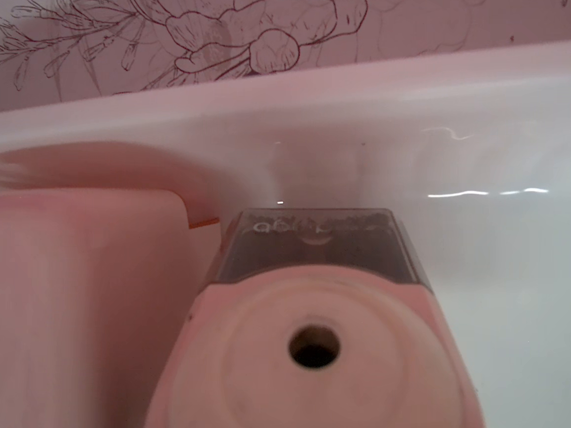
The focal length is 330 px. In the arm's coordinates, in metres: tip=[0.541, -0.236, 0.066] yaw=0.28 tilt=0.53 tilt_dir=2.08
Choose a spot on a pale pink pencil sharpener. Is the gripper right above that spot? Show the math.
Pale pink pencil sharpener: pixel (260, 409)
Going straight down, the gripper lands at: (330, 337)
Error right in the image: about -0.004 m
Error up in the image: about 0.018 m (measured in the arm's xy plane; from this camera angle, the point appears below the landing spot)
Image right, in the arm's axes = (cos(yaw), sin(yaw)) = (cos(0.28), sin(0.28)) = (0.961, 0.276)
Image up, in the arm's axes = (-sin(yaw), cos(yaw)) = (-0.276, 0.961)
Move = error right * image right + error up * image up = -0.004 * (0.961, 0.276) + 0.018 * (-0.276, 0.961) = (-0.009, 0.016) m
New position = tip + move = (0.541, -0.236) + (-0.009, 0.016) = (0.532, -0.220) m
Length of the move = sqrt((-0.009)^2 + 0.016^2) = 0.018 m
Lined up (within 0.02 m)? 0.018 < 0.02, so yes
